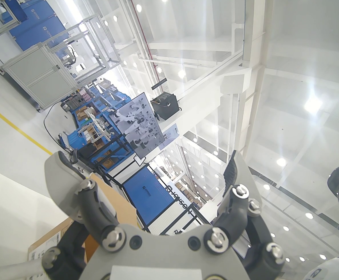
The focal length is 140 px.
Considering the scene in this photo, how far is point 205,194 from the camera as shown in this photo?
7.391 m

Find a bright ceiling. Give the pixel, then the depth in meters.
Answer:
(291, 64), 2.698 meters

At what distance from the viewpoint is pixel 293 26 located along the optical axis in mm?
2382

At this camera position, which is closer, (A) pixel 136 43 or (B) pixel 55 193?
(B) pixel 55 193

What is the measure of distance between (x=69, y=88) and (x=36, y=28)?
1124 mm

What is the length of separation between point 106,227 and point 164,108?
2.780 m

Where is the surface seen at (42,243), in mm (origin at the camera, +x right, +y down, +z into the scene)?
(-314, 253, 290)

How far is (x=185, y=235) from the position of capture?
0.062 metres

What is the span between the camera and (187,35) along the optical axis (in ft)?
13.945

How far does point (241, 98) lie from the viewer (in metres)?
3.425

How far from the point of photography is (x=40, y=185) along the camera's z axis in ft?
4.314

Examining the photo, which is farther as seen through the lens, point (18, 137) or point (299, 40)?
point (299, 40)

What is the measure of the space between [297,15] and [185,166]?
6736 mm

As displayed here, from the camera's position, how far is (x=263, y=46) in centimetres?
274.2

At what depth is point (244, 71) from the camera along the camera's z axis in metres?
2.665

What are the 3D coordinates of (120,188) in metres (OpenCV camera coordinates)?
(-1.009, 1.005, 2.757)

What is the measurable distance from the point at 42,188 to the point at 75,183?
1.829m

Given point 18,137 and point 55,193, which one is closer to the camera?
point 55,193
